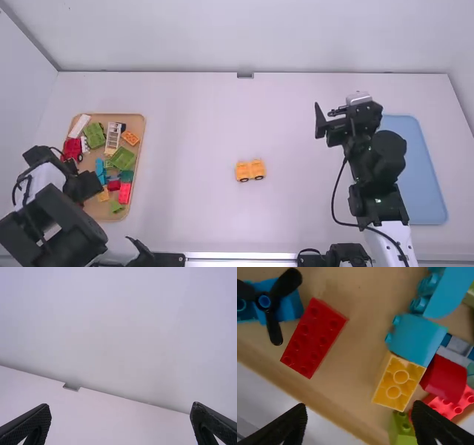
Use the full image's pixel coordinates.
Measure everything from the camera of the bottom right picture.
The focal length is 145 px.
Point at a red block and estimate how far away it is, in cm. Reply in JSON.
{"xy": [314, 338], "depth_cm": 12.3}
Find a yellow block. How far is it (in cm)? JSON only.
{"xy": [400, 381], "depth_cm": 13.0}
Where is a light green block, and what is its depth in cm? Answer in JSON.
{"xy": [402, 428], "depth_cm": 14.7}
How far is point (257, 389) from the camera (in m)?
0.171
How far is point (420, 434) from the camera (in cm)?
8.1
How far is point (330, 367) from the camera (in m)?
0.155
